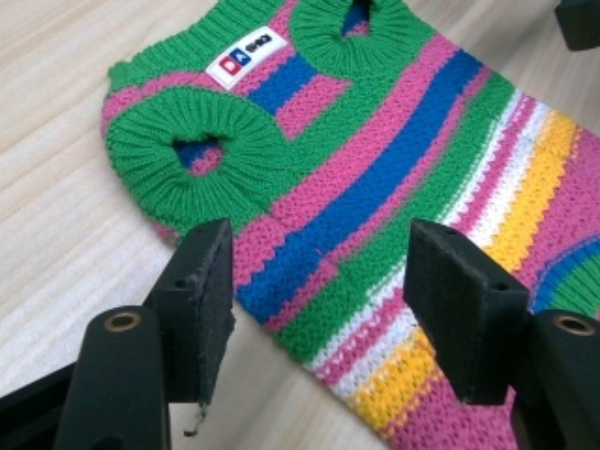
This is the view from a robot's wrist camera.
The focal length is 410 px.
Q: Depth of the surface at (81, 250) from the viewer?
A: Estimated at 13.9 centimeters.
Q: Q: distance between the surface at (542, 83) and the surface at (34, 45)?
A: Straight line: 24.4 centimeters.
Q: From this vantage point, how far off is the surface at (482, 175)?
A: It's 17.3 centimeters away.
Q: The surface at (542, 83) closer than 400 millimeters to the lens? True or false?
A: True.
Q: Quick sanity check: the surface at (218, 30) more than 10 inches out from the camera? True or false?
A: False.
